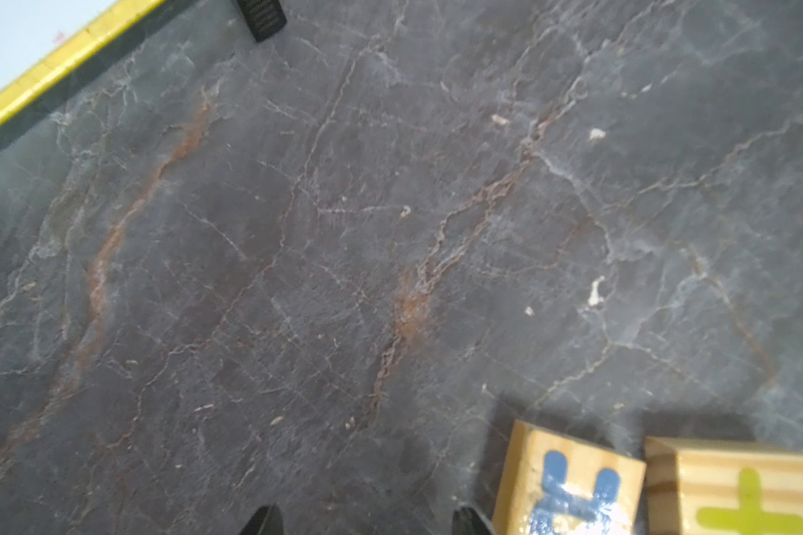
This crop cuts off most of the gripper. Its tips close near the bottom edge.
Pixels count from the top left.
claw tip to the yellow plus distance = 94mm.
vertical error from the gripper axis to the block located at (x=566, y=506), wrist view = Up by 5mm.
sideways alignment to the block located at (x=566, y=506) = Right by 53mm.
